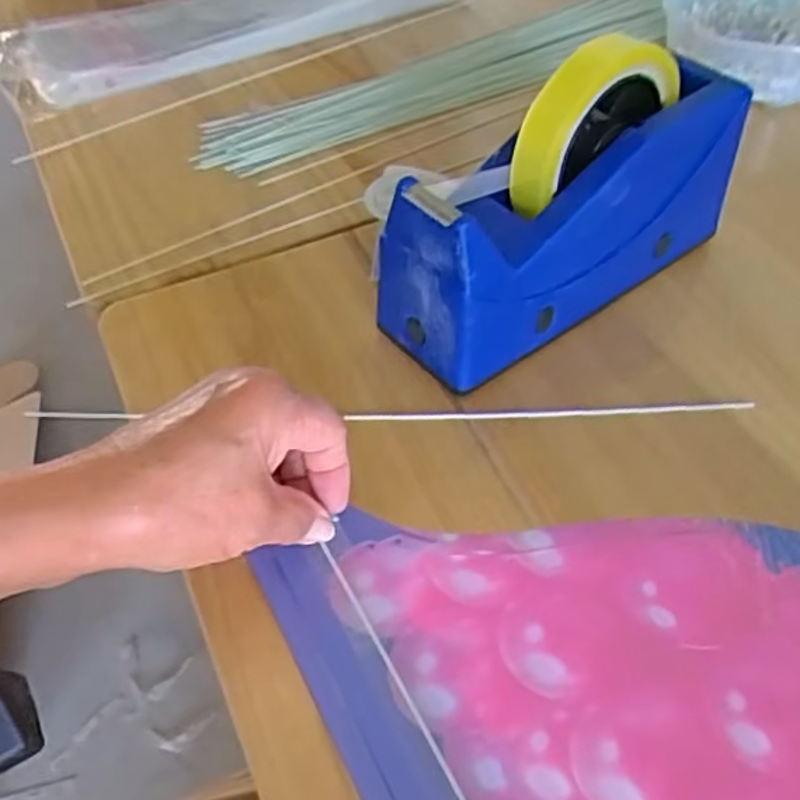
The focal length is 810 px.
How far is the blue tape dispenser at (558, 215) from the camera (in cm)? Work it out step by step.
Opposite edges: (376, 321), (749, 87)
True span ≈ 22.2 cm
Span in pixels = sqrt((749 - 376)^2 + (321 - 87)^2) = 440 px
Depth = focal length * true span / span in pixels = 810 * 22.2 / 440 = 40.9 cm
